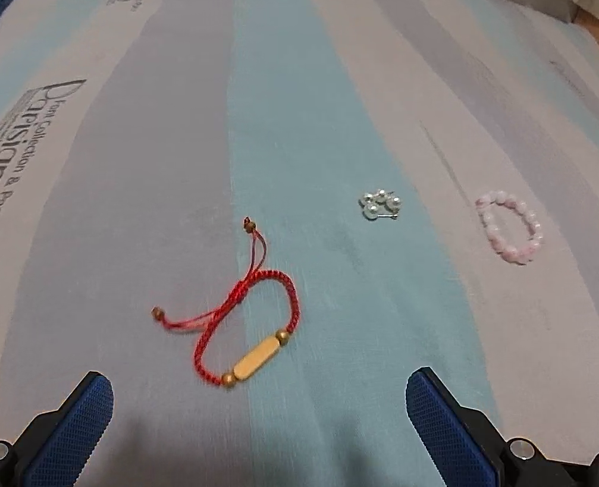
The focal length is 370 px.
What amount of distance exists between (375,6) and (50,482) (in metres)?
0.823

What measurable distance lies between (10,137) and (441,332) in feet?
1.437

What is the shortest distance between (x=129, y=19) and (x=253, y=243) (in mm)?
563

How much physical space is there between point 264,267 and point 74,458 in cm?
16.1

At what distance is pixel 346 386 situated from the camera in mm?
183

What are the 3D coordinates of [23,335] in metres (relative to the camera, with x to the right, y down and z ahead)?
(-0.164, 0.052, 0.168)

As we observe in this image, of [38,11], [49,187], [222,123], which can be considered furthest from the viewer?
[38,11]

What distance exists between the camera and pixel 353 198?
26.9 cm

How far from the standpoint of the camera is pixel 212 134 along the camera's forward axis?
30.3cm

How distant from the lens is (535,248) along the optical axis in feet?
0.853

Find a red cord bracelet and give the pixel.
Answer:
[247,323]

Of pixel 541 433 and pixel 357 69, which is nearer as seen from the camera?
pixel 541 433

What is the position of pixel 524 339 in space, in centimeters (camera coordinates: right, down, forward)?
(15.8, 6.1, 21.3)

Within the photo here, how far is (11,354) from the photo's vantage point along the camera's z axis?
0.159 meters

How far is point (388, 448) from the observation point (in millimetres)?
165

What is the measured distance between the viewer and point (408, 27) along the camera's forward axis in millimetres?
582

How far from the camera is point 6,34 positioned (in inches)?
19.91

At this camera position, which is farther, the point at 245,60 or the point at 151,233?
the point at 245,60
